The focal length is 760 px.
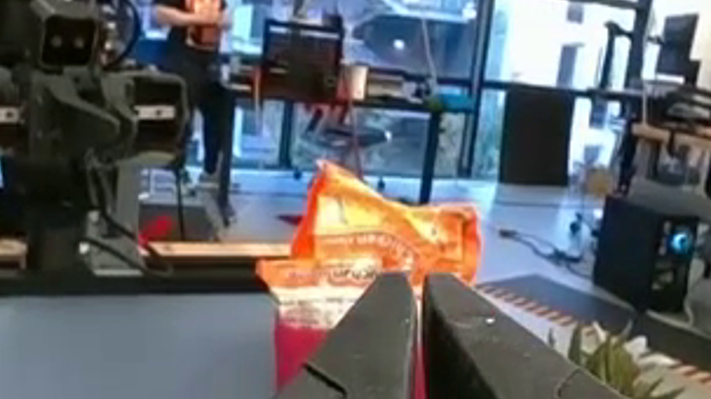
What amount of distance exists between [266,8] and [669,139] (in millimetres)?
1888

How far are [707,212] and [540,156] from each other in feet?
3.641

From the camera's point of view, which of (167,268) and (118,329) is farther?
(167,268)

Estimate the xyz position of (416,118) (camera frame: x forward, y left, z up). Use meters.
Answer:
(3.772, -0.299, 0.401)

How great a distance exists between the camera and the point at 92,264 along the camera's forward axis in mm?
728

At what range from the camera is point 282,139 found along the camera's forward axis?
12.028 ft

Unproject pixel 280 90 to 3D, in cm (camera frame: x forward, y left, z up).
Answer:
(324.7, 31.7, 46.4)

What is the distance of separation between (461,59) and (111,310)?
136.34 inches

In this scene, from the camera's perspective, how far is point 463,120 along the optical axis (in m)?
3.937

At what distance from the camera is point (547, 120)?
402.0cm

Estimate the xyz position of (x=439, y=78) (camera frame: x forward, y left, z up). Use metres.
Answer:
(3.901, -0.429, 0.618)

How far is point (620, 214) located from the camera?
11.108ft

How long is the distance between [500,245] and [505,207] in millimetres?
268

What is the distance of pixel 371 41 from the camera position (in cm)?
378.0

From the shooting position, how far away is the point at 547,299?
325.7 cm

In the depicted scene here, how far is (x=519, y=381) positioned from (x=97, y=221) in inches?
28.15

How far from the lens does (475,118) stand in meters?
3.910

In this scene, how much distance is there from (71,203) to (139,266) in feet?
0.291

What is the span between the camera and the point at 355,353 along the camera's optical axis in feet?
0.260
